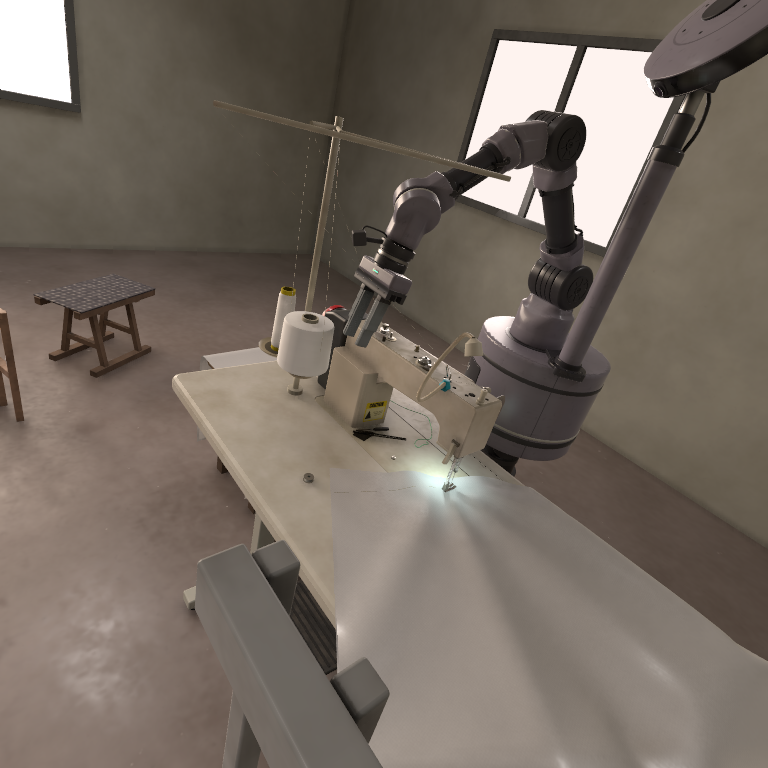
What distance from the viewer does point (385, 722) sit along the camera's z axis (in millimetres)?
605

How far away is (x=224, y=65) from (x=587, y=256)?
315.4 cm

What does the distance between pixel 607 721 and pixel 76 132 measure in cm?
432.9

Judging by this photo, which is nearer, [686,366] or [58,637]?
[58,637]

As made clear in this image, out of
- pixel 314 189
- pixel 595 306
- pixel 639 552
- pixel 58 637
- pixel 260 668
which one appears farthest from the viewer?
pixel 314 189

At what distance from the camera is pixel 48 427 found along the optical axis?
1983 mm

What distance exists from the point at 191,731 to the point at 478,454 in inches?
39.39

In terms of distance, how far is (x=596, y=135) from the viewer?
2712mm

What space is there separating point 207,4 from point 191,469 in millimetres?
3511

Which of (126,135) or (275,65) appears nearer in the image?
(126,135)

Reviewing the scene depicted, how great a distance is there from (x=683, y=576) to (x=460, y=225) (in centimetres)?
261.6

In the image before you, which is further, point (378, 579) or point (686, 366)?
point (686, 366)

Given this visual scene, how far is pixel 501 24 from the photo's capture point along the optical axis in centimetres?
305.6

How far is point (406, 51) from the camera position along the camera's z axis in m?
3.682

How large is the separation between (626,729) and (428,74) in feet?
13.229

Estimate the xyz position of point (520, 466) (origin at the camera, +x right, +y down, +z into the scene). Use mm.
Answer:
(732, 442, 2539)

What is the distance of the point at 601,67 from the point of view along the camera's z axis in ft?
8.652

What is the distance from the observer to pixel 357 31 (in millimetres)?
4053

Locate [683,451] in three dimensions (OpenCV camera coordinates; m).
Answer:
(1.667, 0.376, 2.635)

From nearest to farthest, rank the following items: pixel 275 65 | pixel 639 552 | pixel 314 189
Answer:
1. pixel 639 552
2. pixel 275 65
3. pixel 314 189

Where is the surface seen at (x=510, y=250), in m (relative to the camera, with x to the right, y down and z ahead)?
(0.872, -0.920, 3.262)

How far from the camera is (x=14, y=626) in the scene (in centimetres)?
130.1

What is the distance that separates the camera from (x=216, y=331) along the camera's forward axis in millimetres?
3072
